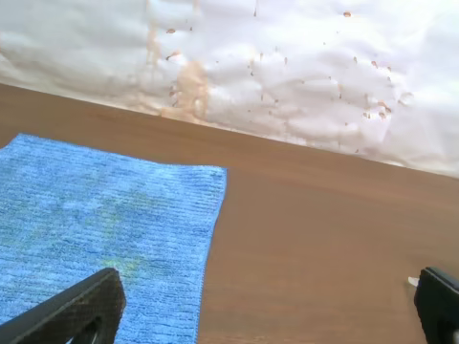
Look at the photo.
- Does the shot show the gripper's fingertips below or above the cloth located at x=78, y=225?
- The gripper's fingertips appear below the cloth located at x=78, y=225 in the shot.
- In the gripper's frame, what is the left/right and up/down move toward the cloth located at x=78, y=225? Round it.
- It's 0.20 m to the left and 0.12 m down.
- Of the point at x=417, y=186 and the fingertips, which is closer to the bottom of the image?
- The fingertips are closer to the bottom edge than the point at x=417, y=186.
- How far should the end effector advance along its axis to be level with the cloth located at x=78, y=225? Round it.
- About 0.18 m, forward only.
